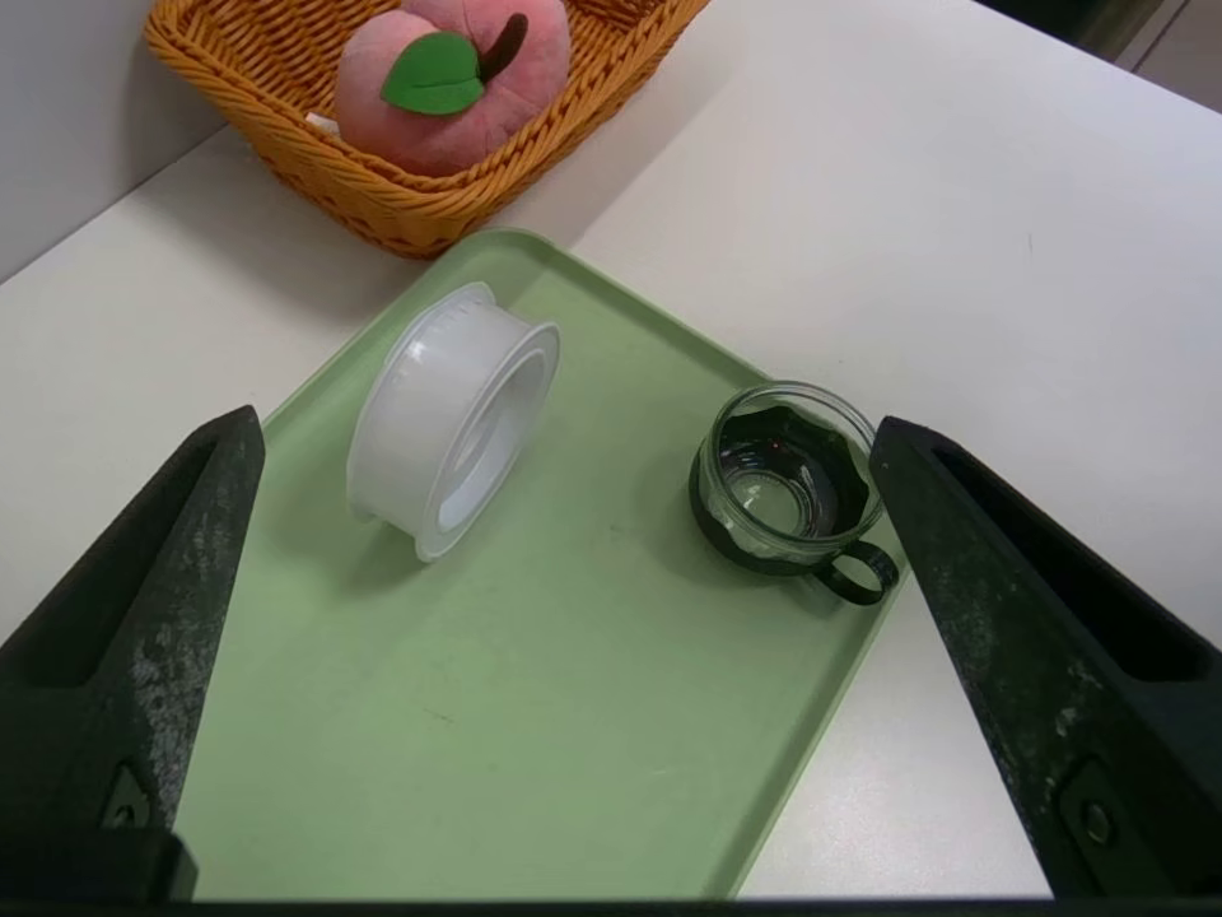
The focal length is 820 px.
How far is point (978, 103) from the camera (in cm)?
52.8
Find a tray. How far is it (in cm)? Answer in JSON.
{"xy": [517, 721], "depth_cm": 32.6}
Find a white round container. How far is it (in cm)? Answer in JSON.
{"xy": [460, 390], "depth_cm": 28.0}
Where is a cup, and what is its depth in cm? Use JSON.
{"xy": [783, 492], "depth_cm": 37.8}
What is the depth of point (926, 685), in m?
0.345
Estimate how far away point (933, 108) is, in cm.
52.3
